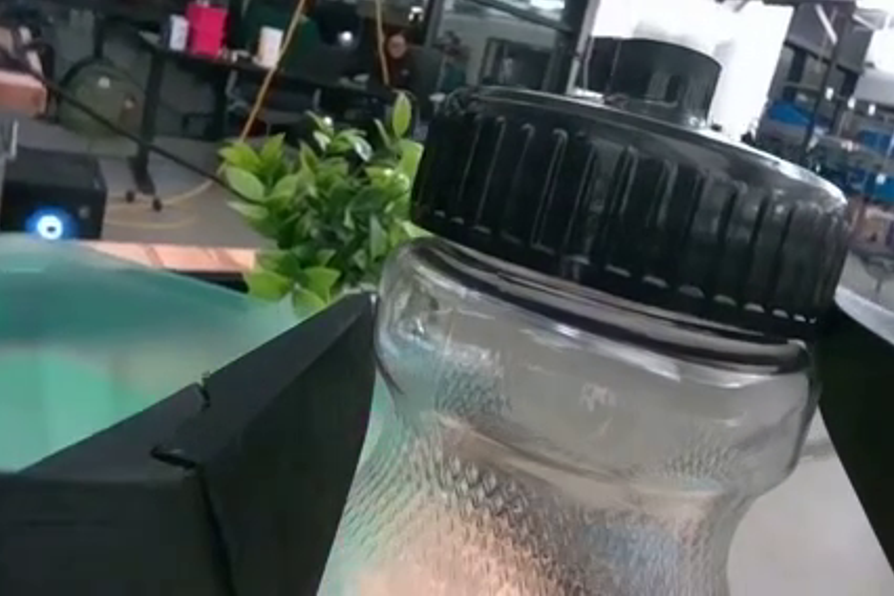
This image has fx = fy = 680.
- To bring the black lid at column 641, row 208 over to the bottle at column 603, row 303, does the robot need to move it down or up in the image?
- down
- Is the width of the black lid over 5 cm?
- no
- Should the black lid go left or right if it is to be horizontally centred in this photo?
- left
- which way should the bottle move sideways to be horizontally centered in the image? one word please.
- left
